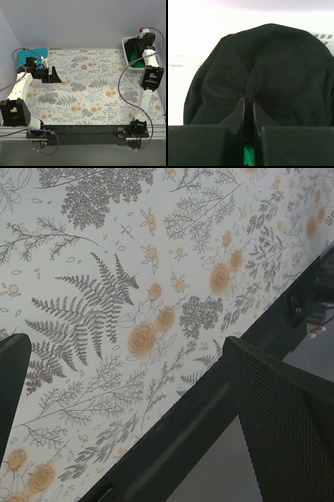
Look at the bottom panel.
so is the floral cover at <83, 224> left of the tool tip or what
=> Yes.
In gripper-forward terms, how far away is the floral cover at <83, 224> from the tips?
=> Roughly 17.1 cm.
